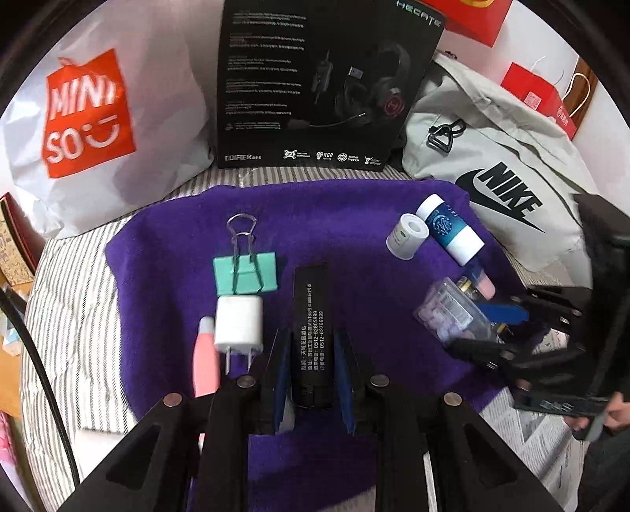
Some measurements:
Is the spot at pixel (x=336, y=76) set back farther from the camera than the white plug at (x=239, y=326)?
yes
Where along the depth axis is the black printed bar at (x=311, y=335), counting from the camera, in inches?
approx. 4.6 inches
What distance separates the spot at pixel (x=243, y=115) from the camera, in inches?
approx. 7.6 inches
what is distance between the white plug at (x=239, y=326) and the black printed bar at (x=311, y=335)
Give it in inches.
approx. 1.6 inches
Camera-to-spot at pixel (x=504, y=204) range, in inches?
approx. 8.9 inches
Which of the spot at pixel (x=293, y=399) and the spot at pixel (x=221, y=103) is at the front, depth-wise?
the spot at pixel (x=293, y=399)
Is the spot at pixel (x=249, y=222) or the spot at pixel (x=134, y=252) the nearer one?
the spot at pixel (x=134, y=252)
